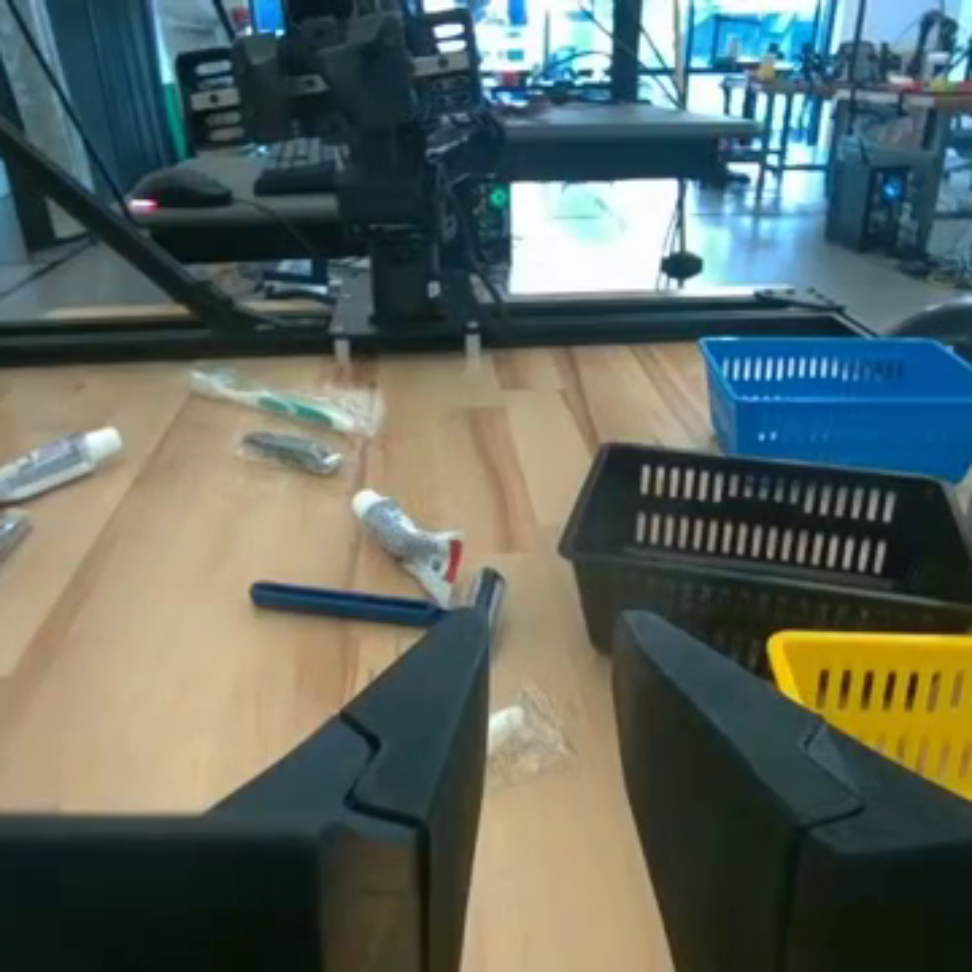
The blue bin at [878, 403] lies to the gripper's right.
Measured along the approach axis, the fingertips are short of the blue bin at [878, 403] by 37.8cm.
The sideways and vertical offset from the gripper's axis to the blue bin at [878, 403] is 20.7cm right and 6.9cm down.
